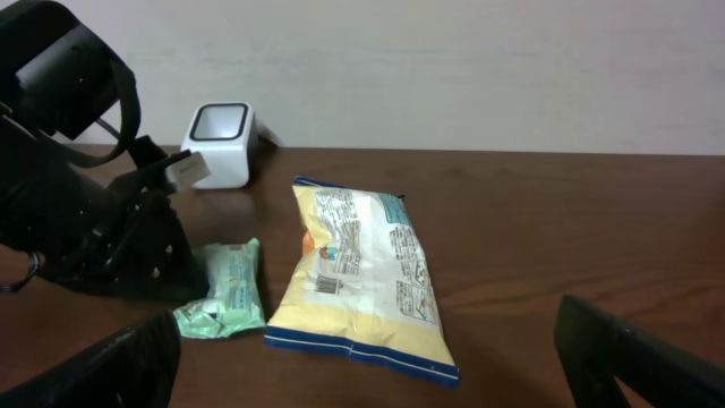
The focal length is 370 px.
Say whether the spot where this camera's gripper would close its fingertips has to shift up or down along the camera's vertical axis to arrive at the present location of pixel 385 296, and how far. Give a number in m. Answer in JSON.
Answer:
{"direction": "down", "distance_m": 0.032}

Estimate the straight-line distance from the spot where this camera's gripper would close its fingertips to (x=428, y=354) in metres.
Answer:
0.165

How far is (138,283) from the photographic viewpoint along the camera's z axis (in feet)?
0.844

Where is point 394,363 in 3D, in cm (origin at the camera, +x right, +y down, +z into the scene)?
(2.4, 10.7, 24.3)

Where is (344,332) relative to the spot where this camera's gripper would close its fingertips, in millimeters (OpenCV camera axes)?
(-9, 50, 144)

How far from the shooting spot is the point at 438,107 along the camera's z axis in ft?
1.866

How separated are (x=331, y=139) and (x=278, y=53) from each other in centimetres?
15.4

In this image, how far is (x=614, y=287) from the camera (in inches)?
12.91

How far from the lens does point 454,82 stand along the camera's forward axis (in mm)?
547

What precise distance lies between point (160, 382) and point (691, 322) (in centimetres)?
38.1

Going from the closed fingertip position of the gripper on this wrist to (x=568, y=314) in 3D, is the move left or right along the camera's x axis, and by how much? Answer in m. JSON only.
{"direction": "right", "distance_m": 0.049}

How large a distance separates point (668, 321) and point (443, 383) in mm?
199

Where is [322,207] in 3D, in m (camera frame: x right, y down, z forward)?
(-0.036, 0.005, 0.357)

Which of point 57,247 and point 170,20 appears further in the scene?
point 170,20

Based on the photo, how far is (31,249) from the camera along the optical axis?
0.223m

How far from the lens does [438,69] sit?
539mm

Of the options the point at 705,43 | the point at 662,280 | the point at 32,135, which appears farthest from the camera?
the point at 705,43

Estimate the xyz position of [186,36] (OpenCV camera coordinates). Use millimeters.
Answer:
(-259, -248, 546)

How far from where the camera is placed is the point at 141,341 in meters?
0.075

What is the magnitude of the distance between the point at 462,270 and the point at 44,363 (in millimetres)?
350

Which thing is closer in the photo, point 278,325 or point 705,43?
point 278,325

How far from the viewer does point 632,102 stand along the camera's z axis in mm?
541

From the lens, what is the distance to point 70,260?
0.757ft

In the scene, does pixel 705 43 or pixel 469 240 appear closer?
pixel 469 240

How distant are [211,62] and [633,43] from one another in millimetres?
609

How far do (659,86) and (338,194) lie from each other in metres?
0.509

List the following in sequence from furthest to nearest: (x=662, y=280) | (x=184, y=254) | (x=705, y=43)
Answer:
1. (x=705, y=43)
2. (x=662, y=280)
3. (x=184, y=254)
